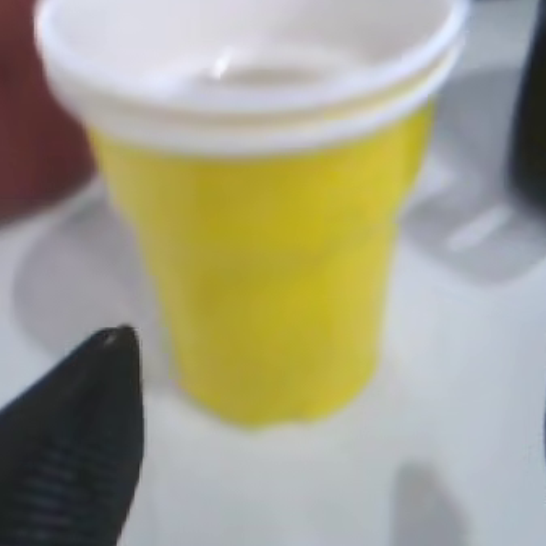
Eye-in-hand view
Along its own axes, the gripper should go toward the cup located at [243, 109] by 1 centimeter to the left and 4 centimeters up.
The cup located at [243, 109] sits 12 centimeters from the camera.
